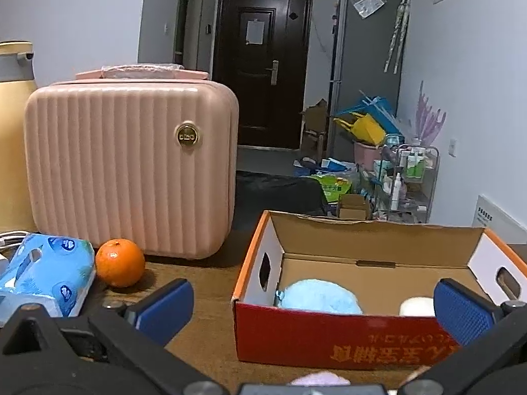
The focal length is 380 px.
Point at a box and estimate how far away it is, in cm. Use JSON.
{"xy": [354, 208], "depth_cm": 227.2}
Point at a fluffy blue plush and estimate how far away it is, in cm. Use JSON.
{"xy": [312, 294], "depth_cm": 38.4}
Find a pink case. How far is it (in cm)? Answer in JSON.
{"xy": [130, 158], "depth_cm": 42.8}
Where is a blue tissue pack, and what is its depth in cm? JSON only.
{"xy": [52, 272], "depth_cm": 31.5}
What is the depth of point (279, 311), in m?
0.302
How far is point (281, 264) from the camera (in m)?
0.505
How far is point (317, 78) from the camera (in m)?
4.600
